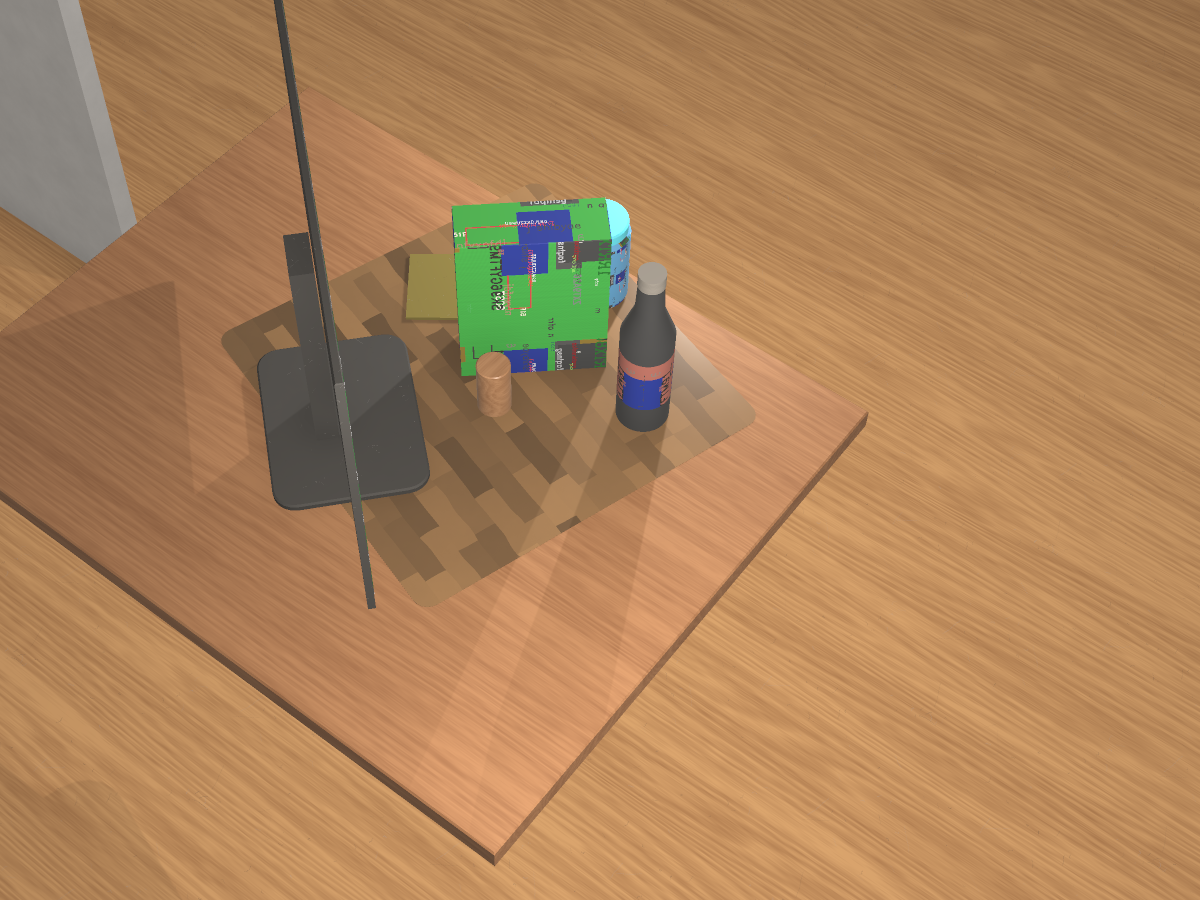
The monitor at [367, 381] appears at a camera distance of two hundred two centimetres.
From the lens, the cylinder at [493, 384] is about one hundred ninety-six centimetres away.
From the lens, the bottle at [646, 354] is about one hundred eighty-nine centimetres away.
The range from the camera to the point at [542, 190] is two hundred twenty-one centimetres.
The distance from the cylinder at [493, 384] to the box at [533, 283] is twelve centimetres.
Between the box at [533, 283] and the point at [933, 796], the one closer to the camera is the box at [533, 283].
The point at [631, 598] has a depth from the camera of one hundred eighty-seven centimetres.
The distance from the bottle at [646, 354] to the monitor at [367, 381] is thirty-four centimetres.
